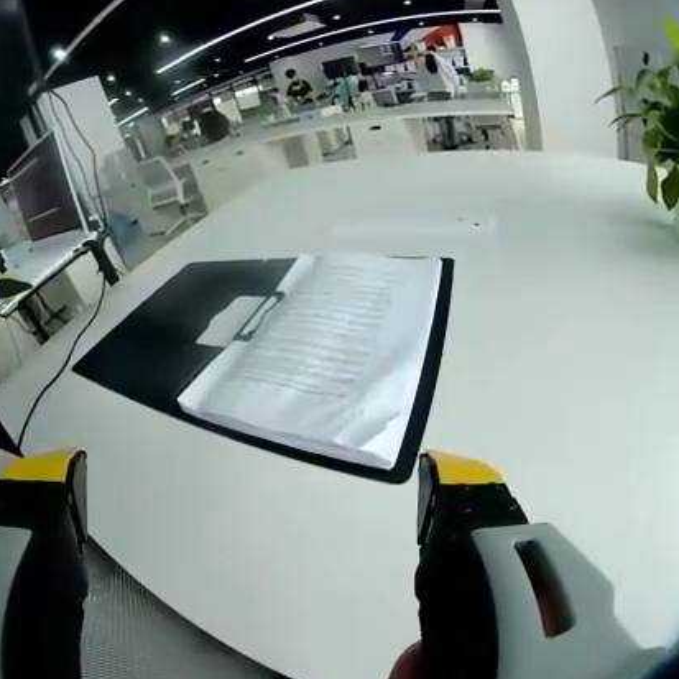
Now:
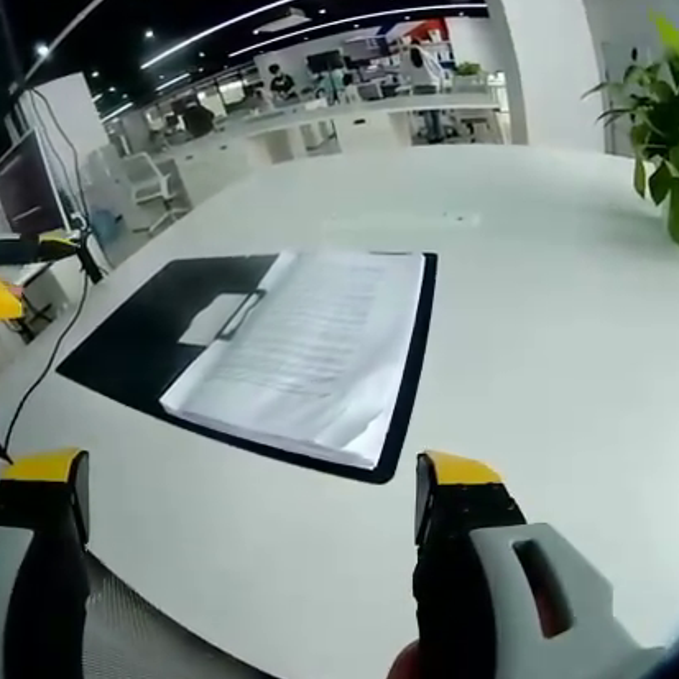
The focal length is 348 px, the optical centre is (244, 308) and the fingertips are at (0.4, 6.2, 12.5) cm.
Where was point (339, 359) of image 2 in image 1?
[357, 360]
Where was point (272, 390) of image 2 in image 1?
[290, 390]
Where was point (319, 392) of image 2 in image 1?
[338, 392]
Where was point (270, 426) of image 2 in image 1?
[289, 426]
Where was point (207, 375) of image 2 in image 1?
[226, 375]
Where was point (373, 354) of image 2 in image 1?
[390, 356]
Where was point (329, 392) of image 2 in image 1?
[348, 392]
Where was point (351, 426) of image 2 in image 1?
[369, 426]
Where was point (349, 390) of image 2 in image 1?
[367, 391]
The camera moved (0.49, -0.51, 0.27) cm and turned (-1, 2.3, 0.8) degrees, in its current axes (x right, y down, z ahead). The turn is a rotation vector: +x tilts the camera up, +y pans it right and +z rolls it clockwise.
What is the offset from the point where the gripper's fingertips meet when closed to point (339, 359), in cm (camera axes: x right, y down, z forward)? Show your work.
Match in image 1: (357, 360)
Lens distortion: small
Corrected for the turn = (357, 360) rotated by (1, -2.3, -0.8) degrees = (342, 352)
Shift in y = 352 - 359 = -7 px, too small to triangulate
Depth by eye ~ 30.8 cm
Right of the camera ~ 8.7 cm
Down from the camera ~ 4.6 cm
From the fingertips = (right, down, depth) - fingertips = (8.7, 4.6, 30.8) - (0.4, 6.2, 12.5) = (8.3, -1.6, 18.3) cm
Between the fingers? no
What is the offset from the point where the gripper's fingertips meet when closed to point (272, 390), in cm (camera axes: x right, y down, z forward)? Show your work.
Match in image 1: (290, 390)
Lens distortion: small
Corrected for the turn = (290, 390) rotated by (1, -2.3, -0.8) degrees = (277, 383)
Shift in y = 383 - 390 = -7 px, too small to triangulate
Depth by eye ~ 30.3 cm
Right of the camera ~ 2.4 cm
Down from the camera ~ 7.3 cm
From the fingertips = (right, down, depth) - fingertips = (2.4, 7.3, 30.3) - (0.4, 6.2, 12.5) = (2.0, 1.1, 17.8) cm
Between the fingers? no
